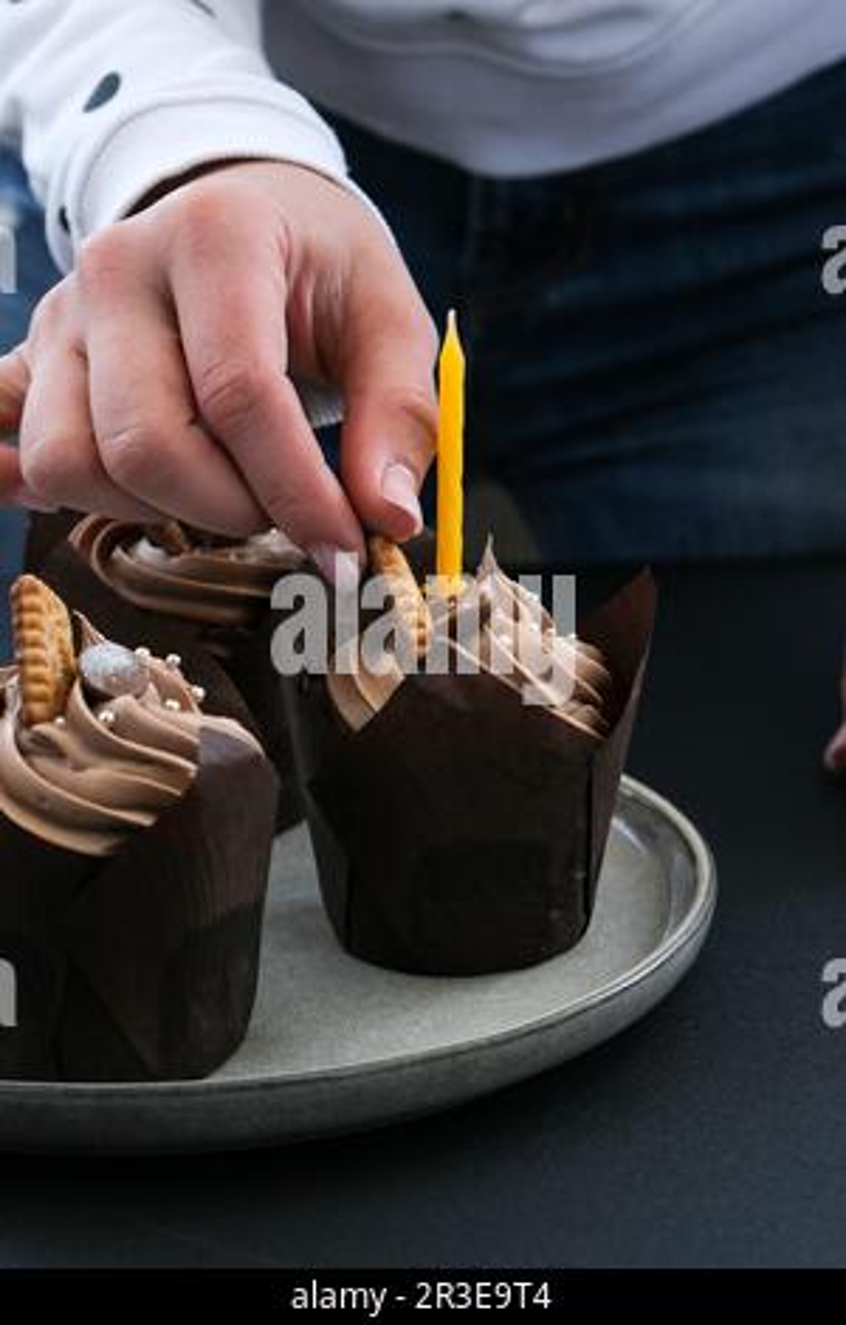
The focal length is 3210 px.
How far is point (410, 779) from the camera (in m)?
0.69
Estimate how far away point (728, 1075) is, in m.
0.64
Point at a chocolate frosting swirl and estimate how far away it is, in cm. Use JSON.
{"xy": [492, 649], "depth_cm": 69.3}
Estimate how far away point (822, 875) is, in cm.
72.4
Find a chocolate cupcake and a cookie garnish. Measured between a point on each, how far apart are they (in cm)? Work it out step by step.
Chocolate cupcake: pixel (466, 773), depth ≈ 68.4 cm
Cookie garnish: pixel (401, 590), depth ≈ 70.0 cm
Difference across the image ≈ 4.2 cm
Depth difference = 70.0 - 68.4 = 1.6 cm
Straight-line distance = sqrt(difference across the image^2 + depth difference^2) = sqrt(4.2^2 + 1.6^2) = 4.5 cm
